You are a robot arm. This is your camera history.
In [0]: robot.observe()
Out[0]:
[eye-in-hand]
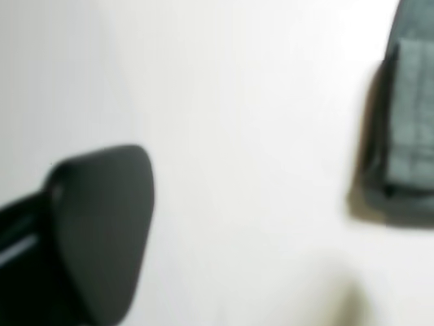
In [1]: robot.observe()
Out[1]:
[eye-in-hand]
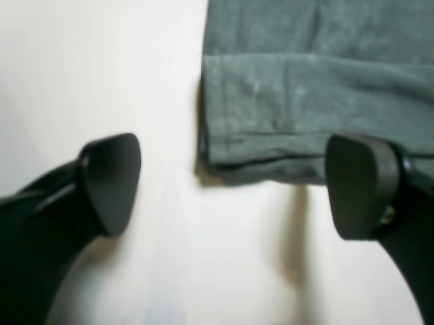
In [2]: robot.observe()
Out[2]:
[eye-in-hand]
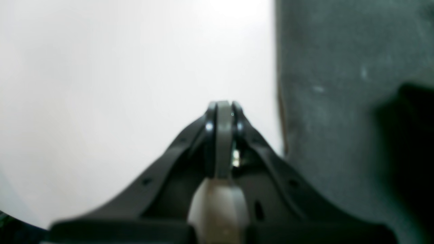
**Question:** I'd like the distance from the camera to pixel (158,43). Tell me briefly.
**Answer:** Looks like 0.104 m.

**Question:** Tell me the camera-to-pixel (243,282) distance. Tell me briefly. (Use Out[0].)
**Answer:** Estimated at 0.171 m.

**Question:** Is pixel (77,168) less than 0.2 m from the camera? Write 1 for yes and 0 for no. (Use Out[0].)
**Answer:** 1

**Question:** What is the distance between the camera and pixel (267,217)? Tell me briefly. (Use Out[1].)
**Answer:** Depth: 0.138 m.

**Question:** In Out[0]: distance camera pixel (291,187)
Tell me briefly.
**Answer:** The camera is 0.173 m from pixel (291,187).

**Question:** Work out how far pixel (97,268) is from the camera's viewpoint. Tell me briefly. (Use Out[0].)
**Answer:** Pixel (97,268) sits about 0.082 m away.

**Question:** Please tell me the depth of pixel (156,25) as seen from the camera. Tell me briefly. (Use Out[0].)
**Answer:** It's about 0.197 m away.

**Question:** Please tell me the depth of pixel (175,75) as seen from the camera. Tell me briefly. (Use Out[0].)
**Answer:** Its depth is about 0.192 m.

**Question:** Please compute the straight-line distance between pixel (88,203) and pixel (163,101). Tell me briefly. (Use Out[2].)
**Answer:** Around 0.110 m.

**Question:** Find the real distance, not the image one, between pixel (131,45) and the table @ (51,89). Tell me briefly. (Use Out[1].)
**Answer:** I get 0.053 m.

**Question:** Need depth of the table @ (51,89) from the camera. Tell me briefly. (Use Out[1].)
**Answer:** About 0.152 m.

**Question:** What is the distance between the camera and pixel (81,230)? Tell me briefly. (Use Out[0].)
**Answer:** Approximately 0.078 m.

